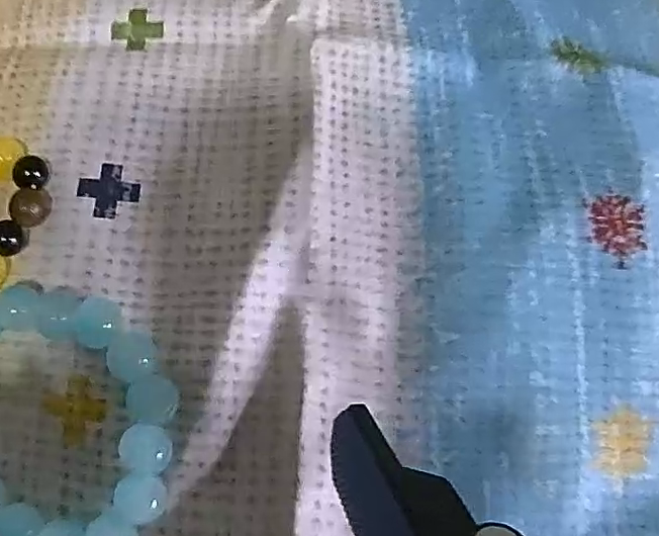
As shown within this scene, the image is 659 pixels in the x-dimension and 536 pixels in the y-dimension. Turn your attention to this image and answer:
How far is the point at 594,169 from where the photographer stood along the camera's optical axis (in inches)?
6.80

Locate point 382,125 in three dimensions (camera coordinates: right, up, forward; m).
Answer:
(0.016, 0.039, 0.169)

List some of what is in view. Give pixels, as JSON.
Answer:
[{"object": "light-blue bead bracelet", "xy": [42, 422]}]

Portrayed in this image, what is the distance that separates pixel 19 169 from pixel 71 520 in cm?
9.2

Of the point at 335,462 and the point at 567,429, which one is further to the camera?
the point at 567,429

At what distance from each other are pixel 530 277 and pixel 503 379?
28mm

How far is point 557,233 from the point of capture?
0.163 m

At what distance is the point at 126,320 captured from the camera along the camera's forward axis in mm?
141

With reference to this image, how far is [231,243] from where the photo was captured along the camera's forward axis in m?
0.150

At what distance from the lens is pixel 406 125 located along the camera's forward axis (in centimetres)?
17.0

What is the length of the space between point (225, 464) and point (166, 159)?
8.0cm

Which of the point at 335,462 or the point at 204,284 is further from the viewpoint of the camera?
the point at 204,284

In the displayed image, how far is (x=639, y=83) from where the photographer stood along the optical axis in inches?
7.49

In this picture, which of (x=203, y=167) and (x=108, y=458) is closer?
(x=108, y=458)

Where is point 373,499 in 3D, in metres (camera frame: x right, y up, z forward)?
(0.008, -0.037, 0.097)

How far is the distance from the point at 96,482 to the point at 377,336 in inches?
2.88

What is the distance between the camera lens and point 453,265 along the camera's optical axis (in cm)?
15.6

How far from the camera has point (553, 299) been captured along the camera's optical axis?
15.6cm
